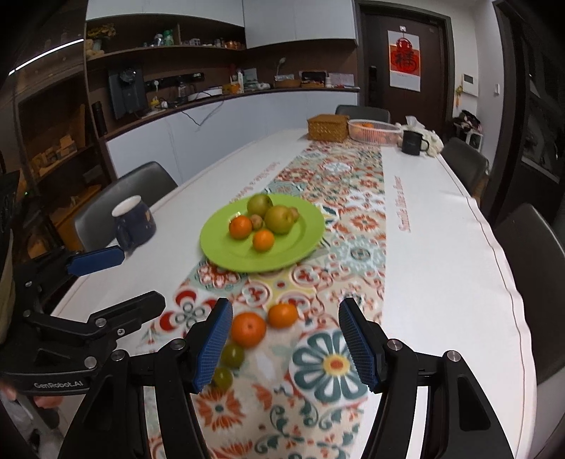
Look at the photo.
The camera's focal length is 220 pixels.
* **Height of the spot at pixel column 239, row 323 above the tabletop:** 3.3cm.
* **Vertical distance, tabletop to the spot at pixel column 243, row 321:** 3.4cm.
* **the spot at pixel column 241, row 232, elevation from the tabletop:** 2.5cm.
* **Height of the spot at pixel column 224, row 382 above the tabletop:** 2.2cm.
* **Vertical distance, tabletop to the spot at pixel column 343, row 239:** 0.0cm.
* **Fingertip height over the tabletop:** 12.5cm.
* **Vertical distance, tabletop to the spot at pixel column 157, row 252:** 0.0cm.
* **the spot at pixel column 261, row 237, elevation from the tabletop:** 3.1cm.
